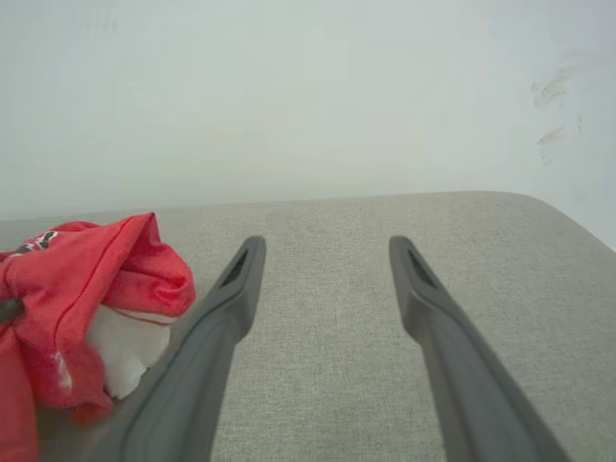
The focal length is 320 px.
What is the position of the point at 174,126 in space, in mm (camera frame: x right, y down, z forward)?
(-238, -187, 564)

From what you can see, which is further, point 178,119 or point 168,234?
point 178,119

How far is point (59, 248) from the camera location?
7.91 inches

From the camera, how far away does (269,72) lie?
512 mm

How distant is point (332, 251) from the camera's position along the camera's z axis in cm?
33.5

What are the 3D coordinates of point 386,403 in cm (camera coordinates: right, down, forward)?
(5.2, 11.4, 20.3)

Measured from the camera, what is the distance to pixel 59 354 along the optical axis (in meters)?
0.175

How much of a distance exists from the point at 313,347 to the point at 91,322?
0.487ft

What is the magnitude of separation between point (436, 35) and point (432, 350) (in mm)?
557

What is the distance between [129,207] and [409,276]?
695mm

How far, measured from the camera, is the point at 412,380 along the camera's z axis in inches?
8.40

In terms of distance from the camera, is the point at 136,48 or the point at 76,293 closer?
the point at 76,293

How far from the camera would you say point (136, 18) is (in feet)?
1.565

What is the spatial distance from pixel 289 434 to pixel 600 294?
0.295m

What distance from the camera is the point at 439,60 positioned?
496mm

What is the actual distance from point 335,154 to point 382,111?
11.3 cm

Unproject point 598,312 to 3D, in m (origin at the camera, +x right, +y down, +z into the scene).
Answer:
(0.248, 0.070, 0.248)

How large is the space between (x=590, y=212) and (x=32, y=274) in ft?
2.970

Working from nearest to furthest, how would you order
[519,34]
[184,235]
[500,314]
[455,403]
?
[455,403]
[500,314]
[184,235]
[519,34]

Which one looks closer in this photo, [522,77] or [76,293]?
[76,293]

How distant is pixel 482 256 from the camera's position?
1.034ft

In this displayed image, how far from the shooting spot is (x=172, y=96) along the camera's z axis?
0.537 m

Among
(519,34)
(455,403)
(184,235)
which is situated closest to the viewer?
(455,403)
